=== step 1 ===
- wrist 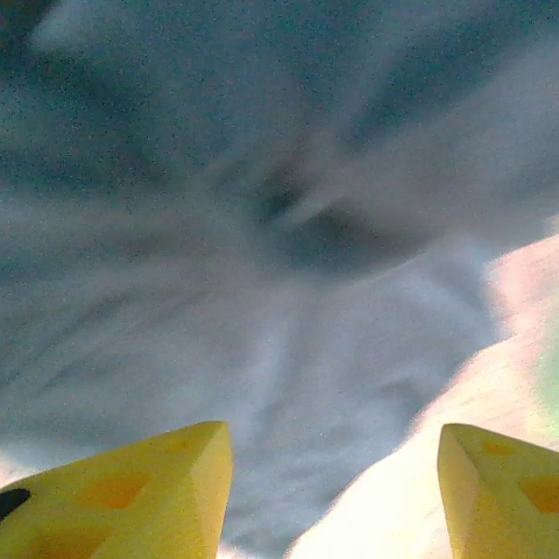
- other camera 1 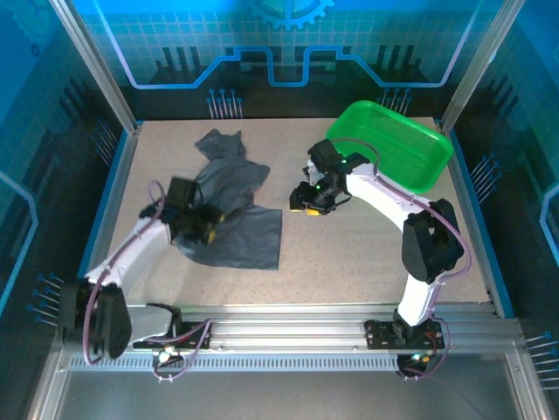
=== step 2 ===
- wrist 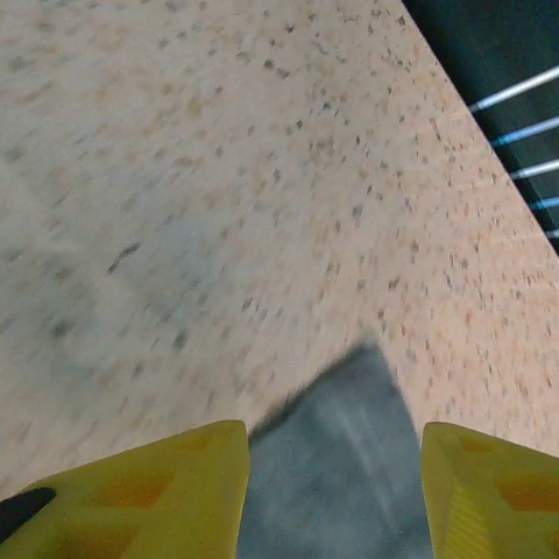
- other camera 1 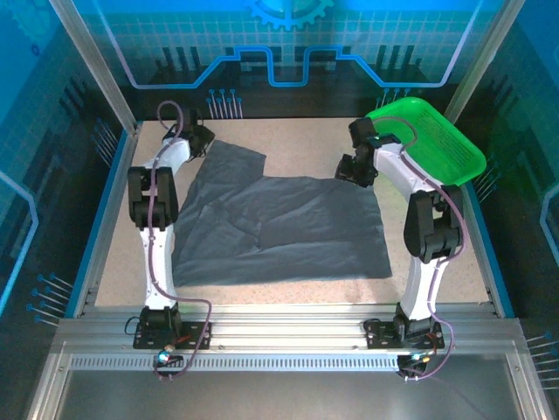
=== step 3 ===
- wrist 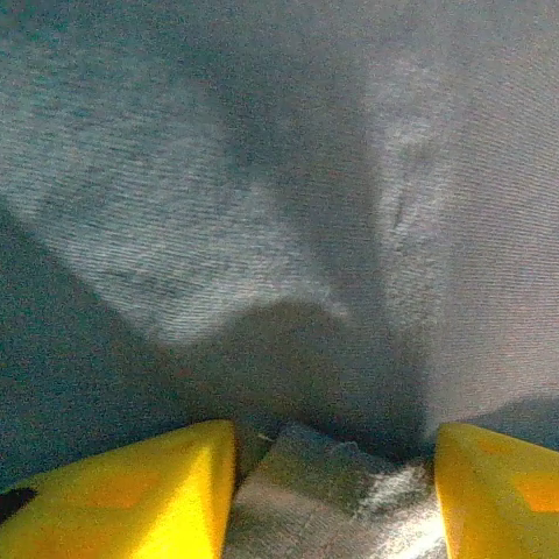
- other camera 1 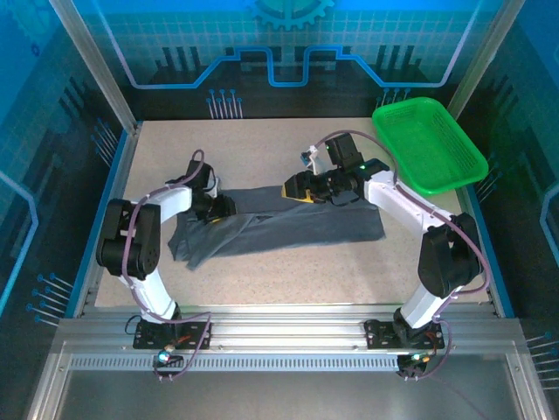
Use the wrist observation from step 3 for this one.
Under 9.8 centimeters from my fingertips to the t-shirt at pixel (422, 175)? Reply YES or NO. YES.
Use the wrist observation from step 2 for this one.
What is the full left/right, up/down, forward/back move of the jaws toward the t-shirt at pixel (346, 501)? Right 0.4 centimeters, then down 5.6 centimeters, then forward 2.9 centimeters.
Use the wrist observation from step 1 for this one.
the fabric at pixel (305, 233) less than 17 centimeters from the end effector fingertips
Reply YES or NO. YES.
